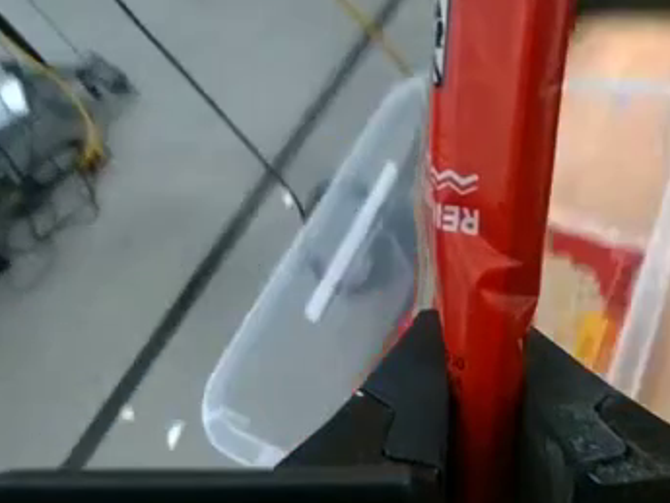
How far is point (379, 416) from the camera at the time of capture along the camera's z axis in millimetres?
67

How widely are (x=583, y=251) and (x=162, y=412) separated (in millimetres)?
1393

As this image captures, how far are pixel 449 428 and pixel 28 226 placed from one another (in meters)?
2.56

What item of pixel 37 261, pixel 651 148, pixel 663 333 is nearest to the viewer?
pixel 663 333

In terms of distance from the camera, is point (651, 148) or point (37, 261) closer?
point (651, 148)

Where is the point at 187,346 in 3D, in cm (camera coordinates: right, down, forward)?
(-37.6, 24.6, 171.0)

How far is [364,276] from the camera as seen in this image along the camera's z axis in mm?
373

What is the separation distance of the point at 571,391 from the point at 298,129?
203.2 cm

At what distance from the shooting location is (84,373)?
1.81m

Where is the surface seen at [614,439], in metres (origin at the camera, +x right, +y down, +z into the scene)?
(0.027, 0.018, 0.059)

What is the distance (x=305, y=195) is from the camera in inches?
73.68

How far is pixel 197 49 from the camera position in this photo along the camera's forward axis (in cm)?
263.8

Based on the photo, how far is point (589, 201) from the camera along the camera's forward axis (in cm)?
45.5

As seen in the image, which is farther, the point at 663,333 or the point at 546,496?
the point at 663,333

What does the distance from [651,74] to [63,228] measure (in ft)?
7.01

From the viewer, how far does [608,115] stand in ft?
1.62

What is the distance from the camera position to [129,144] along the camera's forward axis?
2.42m

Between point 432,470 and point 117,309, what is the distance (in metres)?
1.96

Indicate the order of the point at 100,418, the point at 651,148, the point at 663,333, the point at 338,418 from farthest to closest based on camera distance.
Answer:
the point at 100,418, the point at 651,148, the point at 663,333, the point at 338,418

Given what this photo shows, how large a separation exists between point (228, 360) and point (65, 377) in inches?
66.60

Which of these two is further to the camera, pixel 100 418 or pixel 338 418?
pixel 100 418

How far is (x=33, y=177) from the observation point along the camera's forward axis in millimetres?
2436

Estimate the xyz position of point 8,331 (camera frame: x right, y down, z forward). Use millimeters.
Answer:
(-984, 241, 2067)
